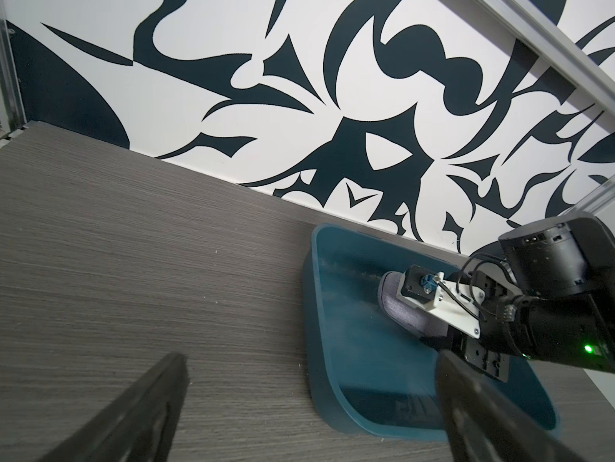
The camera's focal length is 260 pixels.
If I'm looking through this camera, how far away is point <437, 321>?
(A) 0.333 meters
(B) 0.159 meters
A
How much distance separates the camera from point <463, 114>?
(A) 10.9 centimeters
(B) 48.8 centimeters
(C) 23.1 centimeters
B
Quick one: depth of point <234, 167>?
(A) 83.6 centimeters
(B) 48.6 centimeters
B
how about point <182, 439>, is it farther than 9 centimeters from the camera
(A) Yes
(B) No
A
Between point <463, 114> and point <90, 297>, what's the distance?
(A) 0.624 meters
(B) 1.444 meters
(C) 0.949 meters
A
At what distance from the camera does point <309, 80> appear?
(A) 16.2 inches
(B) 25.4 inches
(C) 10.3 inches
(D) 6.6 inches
A
